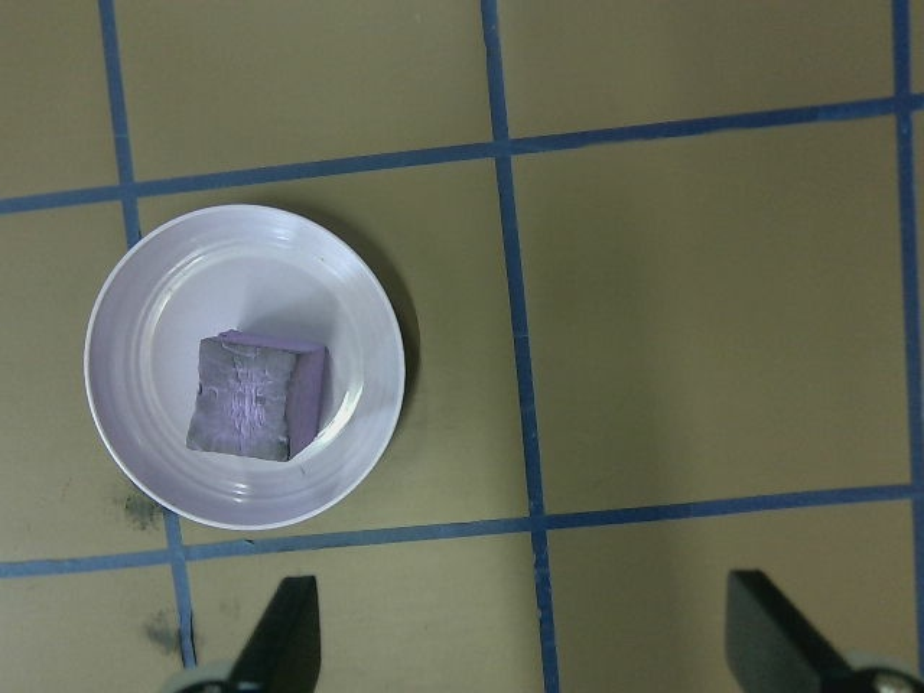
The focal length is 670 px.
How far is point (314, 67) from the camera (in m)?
0.441
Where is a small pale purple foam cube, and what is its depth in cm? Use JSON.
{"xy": [257, 400], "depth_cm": 40.4}
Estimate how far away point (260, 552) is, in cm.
47.2
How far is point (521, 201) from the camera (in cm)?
44.3
